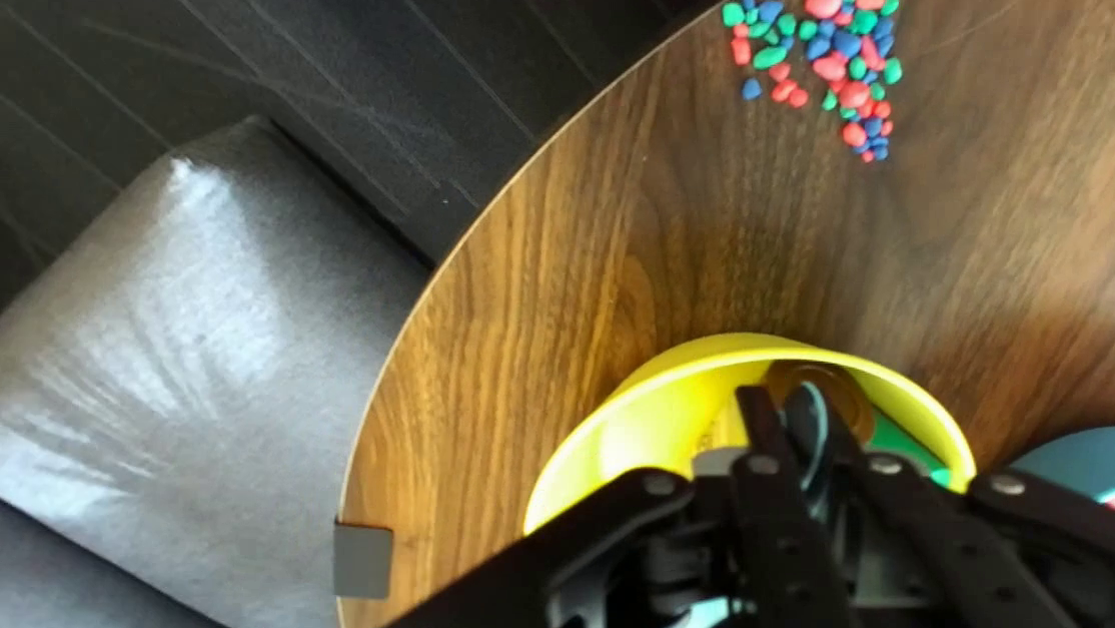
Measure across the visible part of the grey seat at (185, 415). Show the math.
Actual size ≈ 72.6 cm
Edge pixels: (147, 582), (253, 121)
Size in the image = √((253 − 147)² + (582 − 121)²) = 473 px
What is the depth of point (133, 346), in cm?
95.3
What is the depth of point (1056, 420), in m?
0.35
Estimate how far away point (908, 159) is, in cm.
27.6
